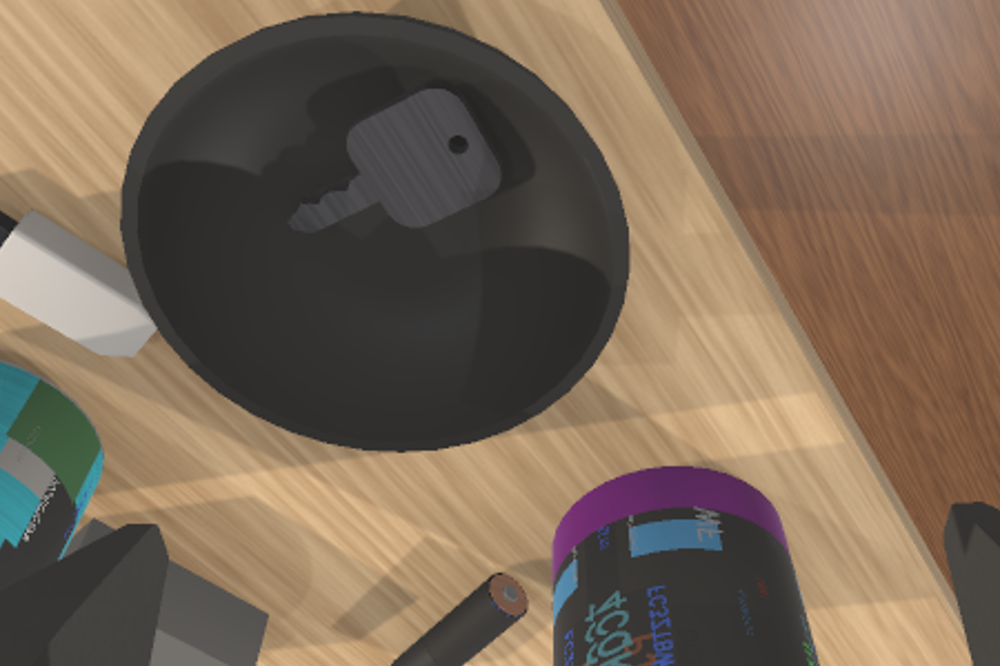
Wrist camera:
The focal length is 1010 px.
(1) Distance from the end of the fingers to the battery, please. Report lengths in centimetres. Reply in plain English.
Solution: That's about 17.5 centimetres.
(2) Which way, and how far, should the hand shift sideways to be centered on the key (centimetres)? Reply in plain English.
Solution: Should be 2.6 centimetres to the left.
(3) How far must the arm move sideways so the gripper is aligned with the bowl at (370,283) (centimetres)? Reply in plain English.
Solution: Roughly 3.8 centimetres to the left.
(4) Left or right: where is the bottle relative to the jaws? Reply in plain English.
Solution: Right!
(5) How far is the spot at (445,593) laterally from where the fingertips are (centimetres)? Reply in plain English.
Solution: About 2.9 centimetres to the left.
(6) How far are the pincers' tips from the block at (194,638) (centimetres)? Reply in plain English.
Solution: Around 18.9 centimetres to the block at (194,638).
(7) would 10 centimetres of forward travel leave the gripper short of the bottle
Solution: No
